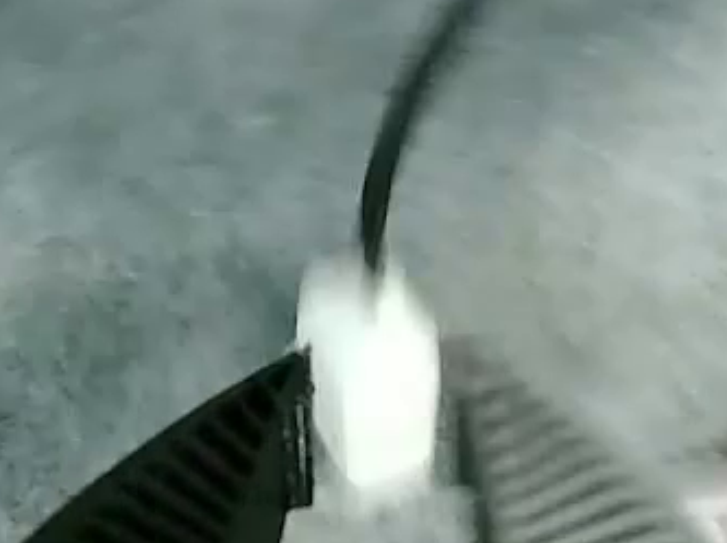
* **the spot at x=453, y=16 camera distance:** 7.6 inches
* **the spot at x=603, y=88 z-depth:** 7.8 inches
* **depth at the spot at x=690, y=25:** 7.6 inches
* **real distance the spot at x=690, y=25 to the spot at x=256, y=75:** 3.4 inches
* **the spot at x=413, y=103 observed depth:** 7.9 inches
